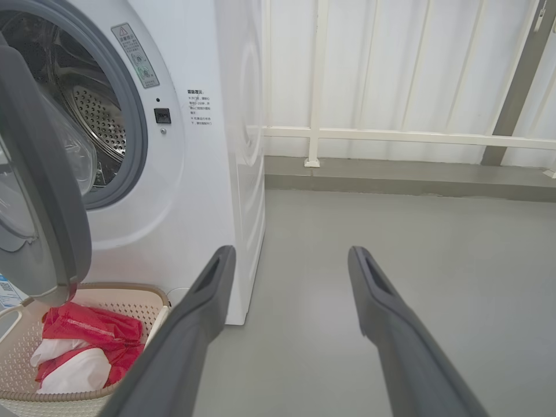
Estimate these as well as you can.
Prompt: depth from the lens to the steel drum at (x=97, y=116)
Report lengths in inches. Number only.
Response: 32.3

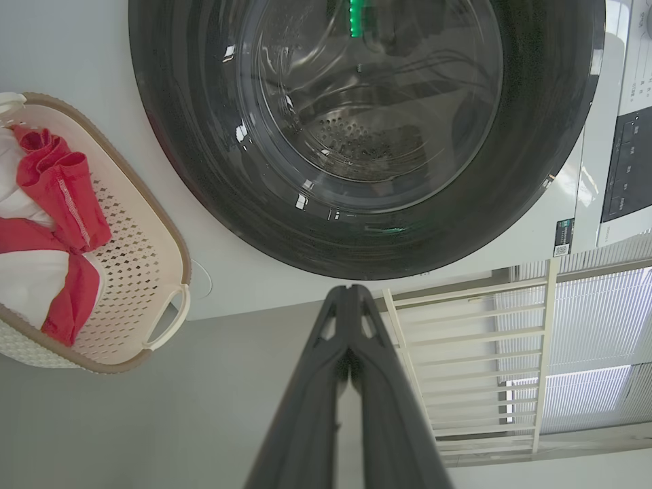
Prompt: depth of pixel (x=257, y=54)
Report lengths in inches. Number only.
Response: 16.2

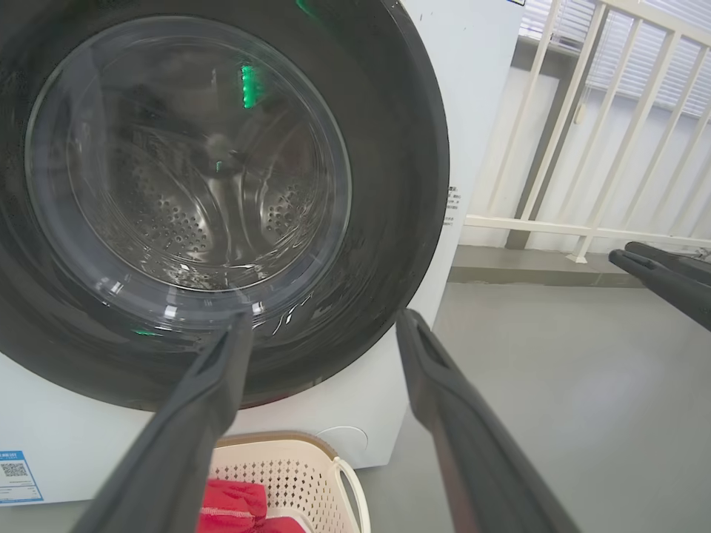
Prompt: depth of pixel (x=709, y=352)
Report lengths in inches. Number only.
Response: 50.7

